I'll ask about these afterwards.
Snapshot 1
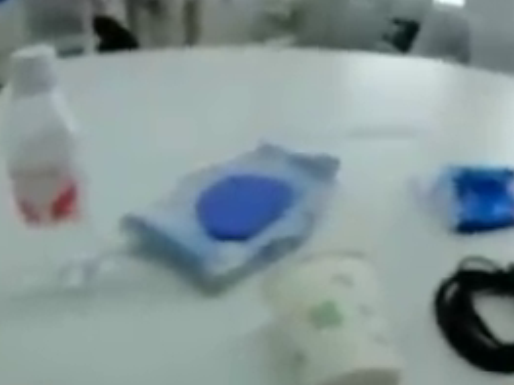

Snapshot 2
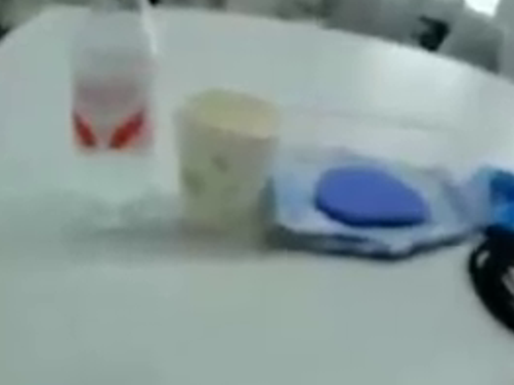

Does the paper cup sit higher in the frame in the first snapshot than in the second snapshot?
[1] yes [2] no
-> 2
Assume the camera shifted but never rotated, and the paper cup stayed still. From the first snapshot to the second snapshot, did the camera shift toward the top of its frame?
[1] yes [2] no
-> 2
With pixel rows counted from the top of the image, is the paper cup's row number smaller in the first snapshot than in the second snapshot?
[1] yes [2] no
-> 2
